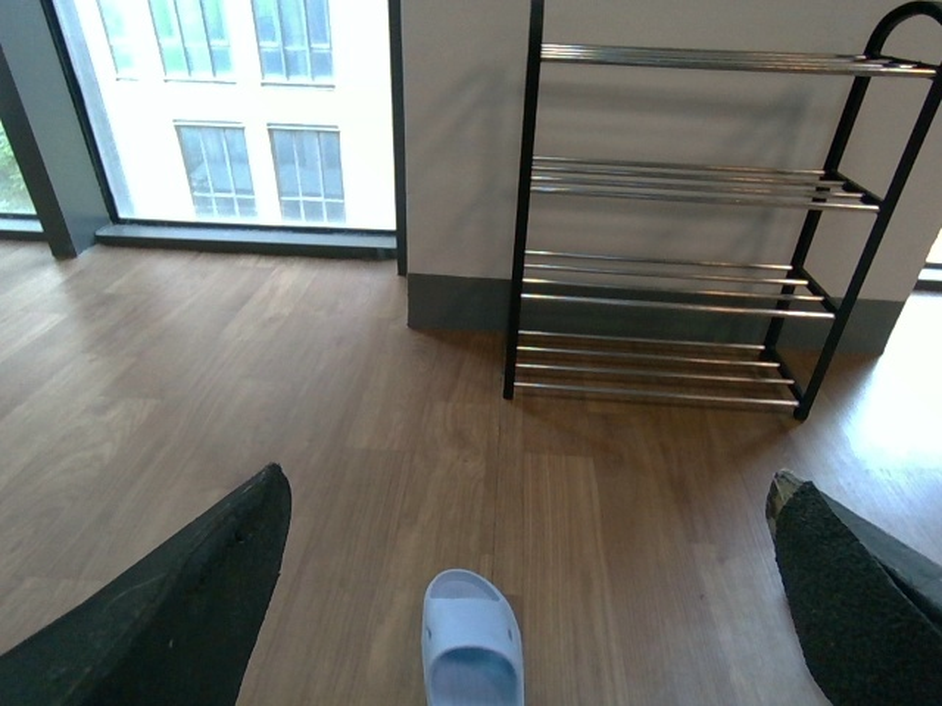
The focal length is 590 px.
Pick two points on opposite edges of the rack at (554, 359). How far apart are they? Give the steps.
Real size ≈ 48.0 cm
Opposite edges: (518, 185), (893, 212)
Size in the image = sqrt((893 - 518)^2 + (212 - 185)^2) = 376 px
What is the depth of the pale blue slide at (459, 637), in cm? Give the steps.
Real size ≈ 10.2 cm
Opposite edges: (423, 637), (520, 637)
Size in the image = 520 - 423 = 97 px
Distance from the camera = focal length * real size / size in the image = 590 * 10.2 / 97 = 62.0 cm
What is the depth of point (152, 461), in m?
0.856
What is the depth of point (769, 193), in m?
0.929
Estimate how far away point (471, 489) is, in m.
0.816
